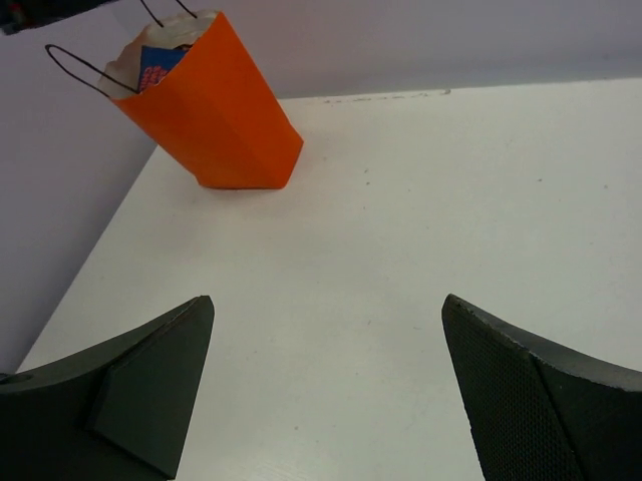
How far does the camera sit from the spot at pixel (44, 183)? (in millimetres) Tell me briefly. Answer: The spot at pixel (44, 183) lies at roughly 765 millimetres from the camera.
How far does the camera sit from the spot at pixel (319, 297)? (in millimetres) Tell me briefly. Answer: The spot at pixel (319, 297) lies at roughly 564 millimetres from the camera.
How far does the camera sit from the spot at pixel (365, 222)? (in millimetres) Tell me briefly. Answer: The spot at pixel (365, 222) lies at roughly 598 millimetres from the camera.
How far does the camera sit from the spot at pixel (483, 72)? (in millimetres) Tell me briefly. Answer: The spot at pixel (483, 72) lies at roughly 657 millimetres from the camera.
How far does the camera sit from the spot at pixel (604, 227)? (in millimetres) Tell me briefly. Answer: The spot at pixel (604, 227) lies at roughly 466 millimetres from the camera.
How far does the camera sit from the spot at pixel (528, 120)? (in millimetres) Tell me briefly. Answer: The spot at pixel (528, 120) lies at roughly 581 millimetres from the camera.
